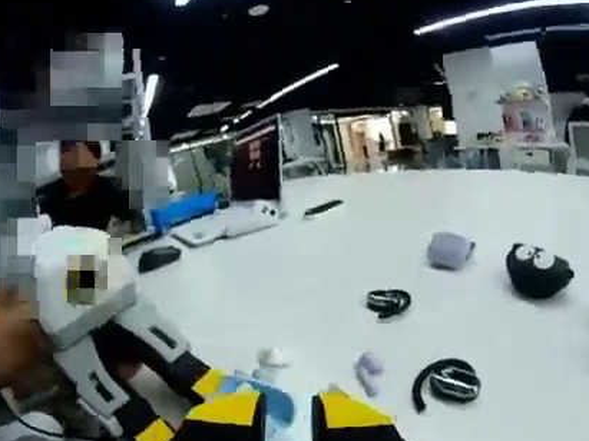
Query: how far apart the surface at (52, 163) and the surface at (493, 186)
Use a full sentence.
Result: Measured in 3D, the distance from the surface at (52, 163) to the surface at (493, 186) is 8.9 feet.
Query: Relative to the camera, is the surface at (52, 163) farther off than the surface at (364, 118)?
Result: No
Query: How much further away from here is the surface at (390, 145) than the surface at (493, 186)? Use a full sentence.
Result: Behind the surface at (493, 186), at a greater camera distance, sits the surface at (390, 145), by 15.3 feet.
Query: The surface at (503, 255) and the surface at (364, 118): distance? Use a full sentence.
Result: Taking depth into account, the surface at (503, 255) and the surface at (364, 118) are 17.9 feet apart.
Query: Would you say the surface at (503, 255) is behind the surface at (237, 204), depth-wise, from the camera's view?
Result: No
